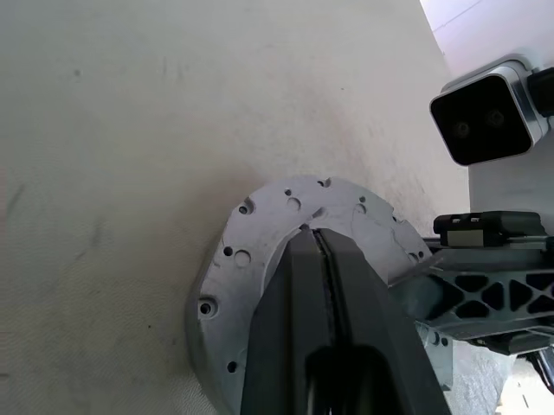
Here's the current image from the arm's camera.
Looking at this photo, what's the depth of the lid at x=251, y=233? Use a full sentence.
The picture puts the lid at x=251, y=233 at a depth of 11.8 centimetres.
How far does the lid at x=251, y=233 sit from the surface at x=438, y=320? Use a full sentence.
In the real scene, the surface at x=438, y=320 and the lid at x=251, y=233 are separated by 7.1 centimetres, point to point.
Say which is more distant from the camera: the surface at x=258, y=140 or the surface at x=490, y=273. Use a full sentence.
Of the surface at x=258, y=140 and the surface at x=490, y=273, the one sitting further away is the surface at x=258, y=140.
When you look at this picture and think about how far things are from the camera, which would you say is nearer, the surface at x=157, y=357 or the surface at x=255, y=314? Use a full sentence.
Of the surface at x=157, y=357 and the surface at x=255, y=314, the camera is closer to the surface at x=255, y=314.
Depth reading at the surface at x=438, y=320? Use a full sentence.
The picture puts the surface at x=438, y=320 at a depth of 11.6 centimetres.
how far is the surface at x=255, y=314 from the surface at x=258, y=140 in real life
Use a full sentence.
The vector from the surface at x=258, y=140 to the surface at x=255, y=314 has a length of 12.2 centimetres.
